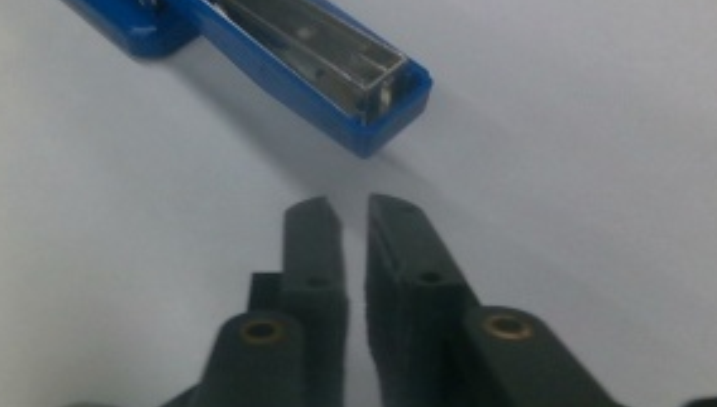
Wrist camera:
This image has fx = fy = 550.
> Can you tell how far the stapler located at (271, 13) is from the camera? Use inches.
5.3 inches
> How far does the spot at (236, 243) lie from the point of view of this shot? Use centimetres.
14.4 centimetres
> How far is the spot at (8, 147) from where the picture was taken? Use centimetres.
15.5 centimetres
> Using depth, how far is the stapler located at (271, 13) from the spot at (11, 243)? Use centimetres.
9.4 centimetres
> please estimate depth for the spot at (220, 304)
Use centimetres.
13.7 centimetres
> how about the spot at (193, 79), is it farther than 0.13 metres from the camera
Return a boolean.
true
